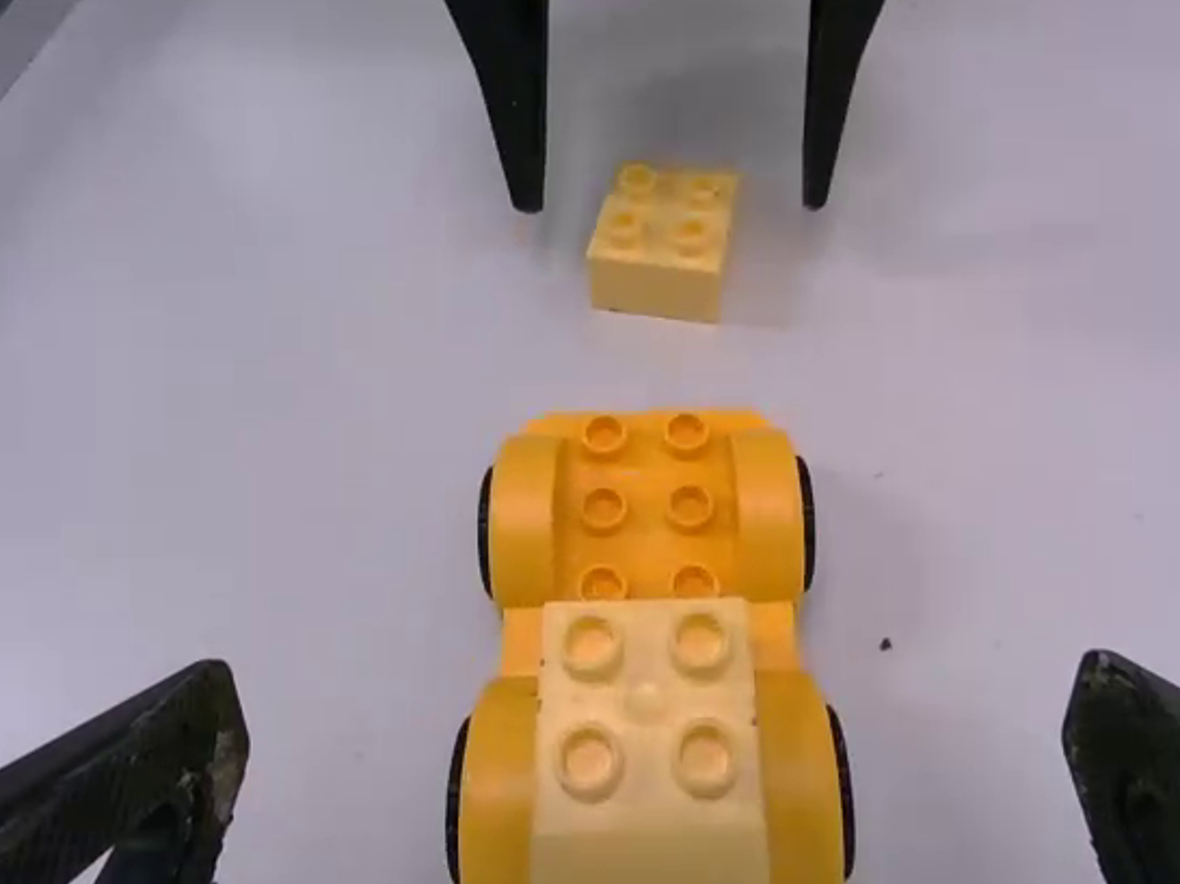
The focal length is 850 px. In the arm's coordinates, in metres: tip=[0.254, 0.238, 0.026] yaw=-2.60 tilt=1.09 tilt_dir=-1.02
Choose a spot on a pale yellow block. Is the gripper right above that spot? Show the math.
Pale yellow block: at (649, 731)
Going straight down, the gripper lands at: (659, 761)
Error right in the image ≈ -0.001 m
Error up in the image ≈ 0.004 m
Image right, in the arm's axes = (cos(yaw), sin(yaw)) = (cos(-2.60), sin(-2.60)) = (-0.857, -0.516)
Image up, in the arm's axes = (-sin(yaw), cos(yaw)) = (0.516, -0.857)
Move = error right × image right + error up × image up = -0.001 × (-0.857, -0.516) + 0.004 × (0.516, -0.857) = (0.003, -0.003) m
Goal = tip + move = (0.254, 0.238) + (0.003, -0.003) = (0.257, 0.235) m
Distance to move = √(0.003² + (-0.003)²) = 0.004 m
Lined up (within 0.02 m)? 0.004 < 0.02, so yes
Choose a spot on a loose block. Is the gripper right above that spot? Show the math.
Loose block: at (664, 245)
Going straight down, the gripper lands at: (659, 761)
Error right in the image ≈ 0.002 m
Error up in the image ≈ 0.118 m
Image right, in the arm's axes = (cos(yaw), sin(yaw)) = (cos(-2.60), sin(-2.60)) = (-0.857, -0.516)
Image up, in the arm's axes = (-sin(yaw), cos(yaw)) = (0.516, -0.857)
Move = error right × image right + error up × image up = 0.002 × (-0.857, -0.516) + 0.118 × (0.516, -0.857) = (0.059, -0.102) m
Goal = tip + move = (0.254, 0.238) + (0.059, -0.102) = (0.313, 0.136) m
Distance to move = √(0.059² + (-0.102)²) = 0.118 m
Lined up (within 0.02 m)? 0.118 ≥ 0.02, so no
